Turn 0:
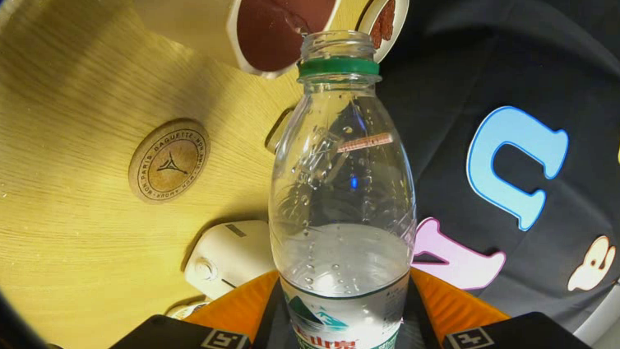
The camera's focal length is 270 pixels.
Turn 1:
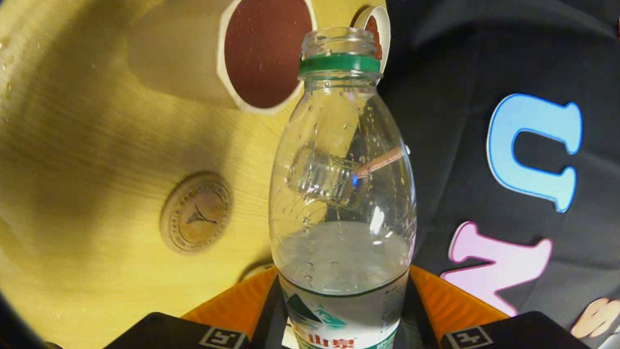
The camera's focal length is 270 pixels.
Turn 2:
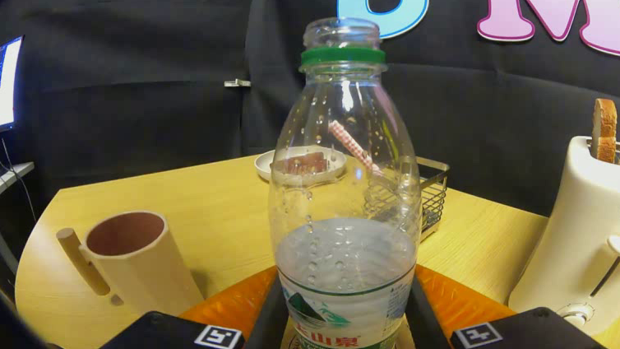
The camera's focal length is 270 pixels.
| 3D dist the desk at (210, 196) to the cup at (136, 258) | 0.327 m |
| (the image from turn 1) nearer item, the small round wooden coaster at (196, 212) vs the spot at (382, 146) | The spot at (382, 146) |
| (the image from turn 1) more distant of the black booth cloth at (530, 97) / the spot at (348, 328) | The black booth cloth at (530, 97) |
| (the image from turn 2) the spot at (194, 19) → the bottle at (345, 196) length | 1.124 m |
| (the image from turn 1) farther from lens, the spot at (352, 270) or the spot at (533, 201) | The spot at (533, 201) |
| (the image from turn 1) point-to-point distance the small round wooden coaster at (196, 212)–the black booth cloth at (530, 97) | 0.776 m |
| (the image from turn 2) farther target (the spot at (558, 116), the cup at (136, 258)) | The spot at (558, 116) |
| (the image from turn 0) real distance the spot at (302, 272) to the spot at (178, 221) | 0.250 m |
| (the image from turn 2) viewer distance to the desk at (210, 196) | 0.469 m |
